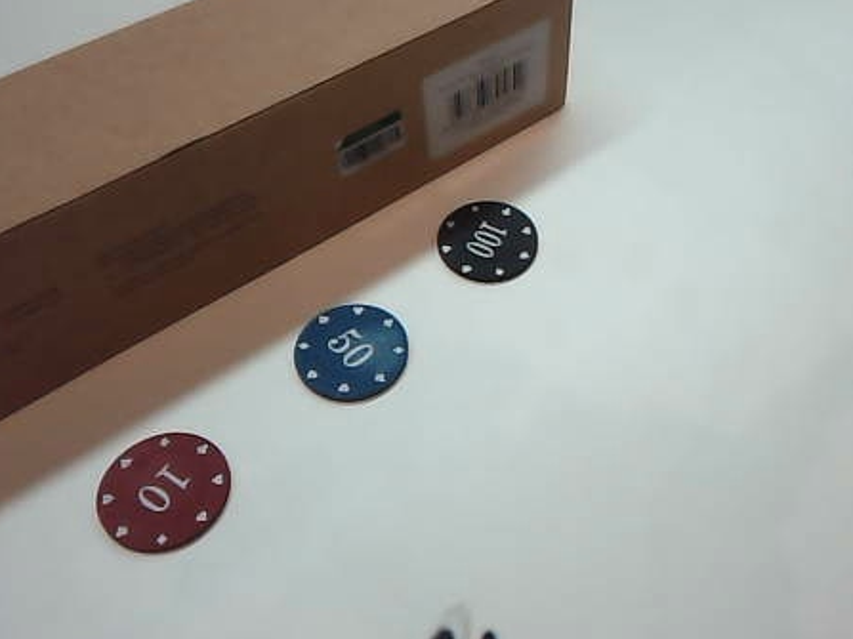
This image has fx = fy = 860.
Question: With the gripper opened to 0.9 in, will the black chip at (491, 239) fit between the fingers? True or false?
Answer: False

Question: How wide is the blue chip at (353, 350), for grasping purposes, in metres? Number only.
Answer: 0.038

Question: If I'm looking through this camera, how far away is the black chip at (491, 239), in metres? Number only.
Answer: 0.332

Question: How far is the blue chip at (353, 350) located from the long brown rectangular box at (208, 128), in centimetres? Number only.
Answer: 8.5

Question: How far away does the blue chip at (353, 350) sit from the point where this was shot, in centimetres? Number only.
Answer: 29.9

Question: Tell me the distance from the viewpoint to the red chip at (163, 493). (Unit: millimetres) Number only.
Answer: 266

